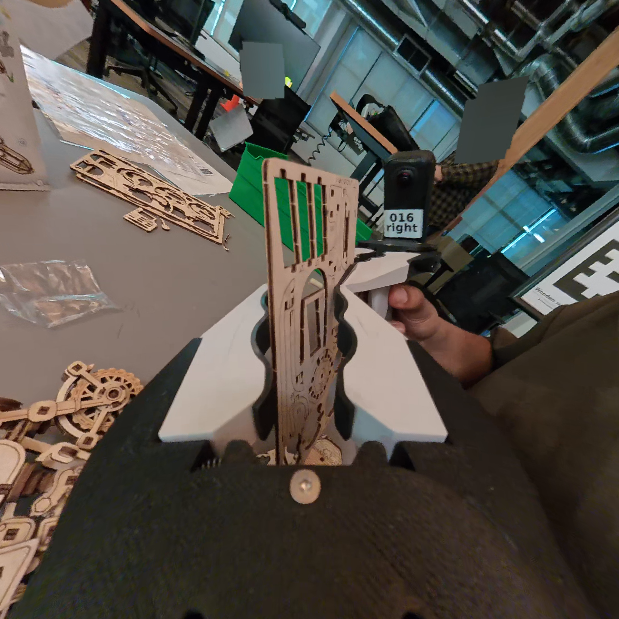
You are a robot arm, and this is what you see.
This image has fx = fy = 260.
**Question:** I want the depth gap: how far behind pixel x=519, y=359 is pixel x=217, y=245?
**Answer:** 89 mm

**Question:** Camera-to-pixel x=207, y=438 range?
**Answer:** 62 mm

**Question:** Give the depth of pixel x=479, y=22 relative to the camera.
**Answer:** 3037 mm

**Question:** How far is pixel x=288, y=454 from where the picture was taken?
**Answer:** 142 mm

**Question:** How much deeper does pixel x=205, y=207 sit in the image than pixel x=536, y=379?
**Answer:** 169 mm

